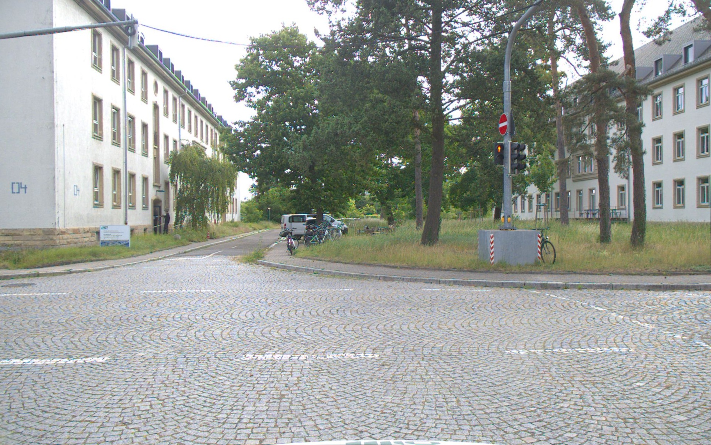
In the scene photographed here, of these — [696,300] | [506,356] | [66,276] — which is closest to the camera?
[506,356]

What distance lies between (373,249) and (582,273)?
28.7ft

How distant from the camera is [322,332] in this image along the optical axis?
26.2 ft

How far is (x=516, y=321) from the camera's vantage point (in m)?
8.63

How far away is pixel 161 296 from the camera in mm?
11811

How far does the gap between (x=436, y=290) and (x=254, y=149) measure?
25.3 m

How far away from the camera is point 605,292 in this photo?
1253 centimetres

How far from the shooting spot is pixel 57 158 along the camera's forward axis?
2692cm

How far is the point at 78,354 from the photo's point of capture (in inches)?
270

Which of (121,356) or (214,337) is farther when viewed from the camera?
(214,337)

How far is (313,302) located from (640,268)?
9.37 m

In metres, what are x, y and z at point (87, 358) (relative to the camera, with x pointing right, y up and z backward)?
(-3.06, -1.49, -6.69)

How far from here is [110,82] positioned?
3401 centimetres

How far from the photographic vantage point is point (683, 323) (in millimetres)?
8579

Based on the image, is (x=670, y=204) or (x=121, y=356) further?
(x=670, y=204)

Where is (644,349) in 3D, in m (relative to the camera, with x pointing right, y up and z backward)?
(3.28, -1.43, -6.93)

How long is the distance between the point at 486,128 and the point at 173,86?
31.4 m

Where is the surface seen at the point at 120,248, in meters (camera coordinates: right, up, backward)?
(-10.36, -1.22, -25.70)

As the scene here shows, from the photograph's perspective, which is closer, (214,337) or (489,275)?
(214,337)

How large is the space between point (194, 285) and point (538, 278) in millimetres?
8374

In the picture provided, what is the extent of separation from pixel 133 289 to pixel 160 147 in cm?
3400

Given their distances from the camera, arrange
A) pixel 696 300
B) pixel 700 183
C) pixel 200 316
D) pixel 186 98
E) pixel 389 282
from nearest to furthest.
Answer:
pixel 200 316, pixel 696 300, pixel 389 282, pixel 700 183, pixel 186 98

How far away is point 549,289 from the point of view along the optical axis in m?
13.3
